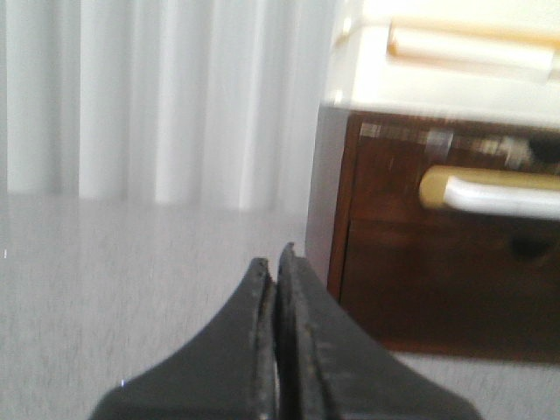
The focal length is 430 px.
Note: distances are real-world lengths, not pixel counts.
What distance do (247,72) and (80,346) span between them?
1.720 feet

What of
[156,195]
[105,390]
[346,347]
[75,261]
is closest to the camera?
[346,347]

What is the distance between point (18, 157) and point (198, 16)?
41.4 centimetres

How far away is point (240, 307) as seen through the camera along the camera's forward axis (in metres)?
0.09

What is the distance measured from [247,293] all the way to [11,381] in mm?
310

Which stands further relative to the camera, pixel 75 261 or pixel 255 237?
pixel 255 237

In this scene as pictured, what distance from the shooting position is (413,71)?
13.65 inches

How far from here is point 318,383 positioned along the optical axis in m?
0.06

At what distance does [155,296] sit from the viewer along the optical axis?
1.486ft

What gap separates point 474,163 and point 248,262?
31.2 cm

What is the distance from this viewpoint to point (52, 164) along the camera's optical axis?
2.593 feet

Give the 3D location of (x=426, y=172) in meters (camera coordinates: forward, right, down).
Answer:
(0.355, 0.120, -0.015)

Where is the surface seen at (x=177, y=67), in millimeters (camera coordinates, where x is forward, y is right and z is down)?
(743, -179, -212)

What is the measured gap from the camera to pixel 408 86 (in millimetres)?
349

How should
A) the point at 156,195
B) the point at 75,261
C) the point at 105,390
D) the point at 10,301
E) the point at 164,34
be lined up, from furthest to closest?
1. the point at 156,195
2. the point at 164,34
3. the point at 75,261
4. the point at 10,301
5. the point at 105,390

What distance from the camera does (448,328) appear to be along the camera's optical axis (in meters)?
0.39

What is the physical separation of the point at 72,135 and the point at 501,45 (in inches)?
27.54

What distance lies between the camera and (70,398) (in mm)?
301

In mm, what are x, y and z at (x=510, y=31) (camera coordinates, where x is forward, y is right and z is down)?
(337, 179, -123)

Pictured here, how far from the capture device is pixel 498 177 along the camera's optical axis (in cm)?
35.5

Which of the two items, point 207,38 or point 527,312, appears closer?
point 527,312

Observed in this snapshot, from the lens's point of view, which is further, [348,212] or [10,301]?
[10,301]

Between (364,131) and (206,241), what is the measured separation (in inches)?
13.77
